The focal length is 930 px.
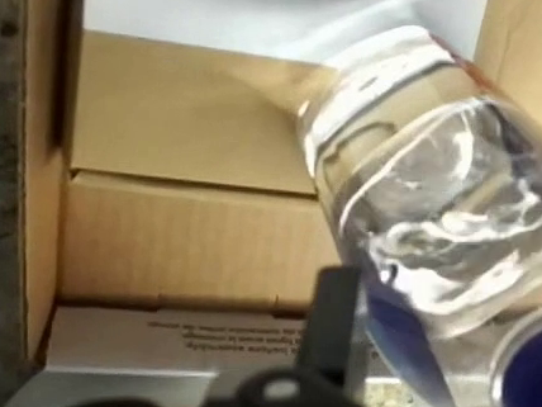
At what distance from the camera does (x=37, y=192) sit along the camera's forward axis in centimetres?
31.9

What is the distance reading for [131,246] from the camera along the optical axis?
0.36 m

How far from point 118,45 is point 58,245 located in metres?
0.09

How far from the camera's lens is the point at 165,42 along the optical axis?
0.30 meters

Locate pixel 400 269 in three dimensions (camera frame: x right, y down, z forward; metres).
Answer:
(0.030, 0.015, 0.210)

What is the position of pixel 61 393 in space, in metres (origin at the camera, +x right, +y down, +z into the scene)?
(-0.074, 0.069, 0.358)

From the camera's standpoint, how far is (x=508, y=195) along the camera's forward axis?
20.6cm

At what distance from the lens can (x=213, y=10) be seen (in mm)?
302

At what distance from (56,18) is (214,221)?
93 millimetres

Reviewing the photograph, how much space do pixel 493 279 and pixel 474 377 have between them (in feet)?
0.07

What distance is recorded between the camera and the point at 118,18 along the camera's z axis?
30.0cm

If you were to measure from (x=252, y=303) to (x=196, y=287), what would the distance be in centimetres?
2.3

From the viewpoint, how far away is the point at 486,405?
18.6 cm

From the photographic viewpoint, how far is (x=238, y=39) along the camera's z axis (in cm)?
30.6

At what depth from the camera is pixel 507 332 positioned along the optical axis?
0.18 metres

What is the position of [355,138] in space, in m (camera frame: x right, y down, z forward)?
(0.023, -0.018, 0.254)
